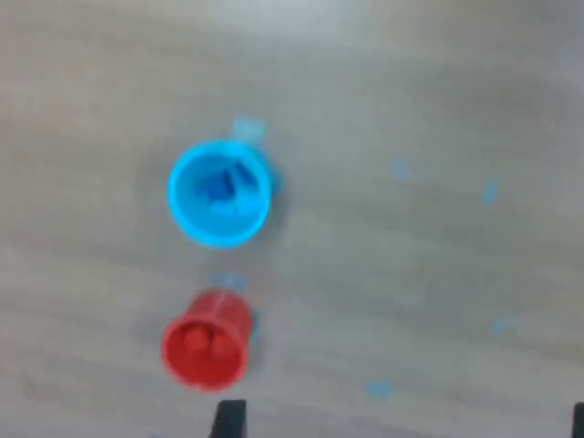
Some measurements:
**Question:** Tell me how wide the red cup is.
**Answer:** 10.9 cm wide.

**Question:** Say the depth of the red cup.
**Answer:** 65.9 cm from the camera.

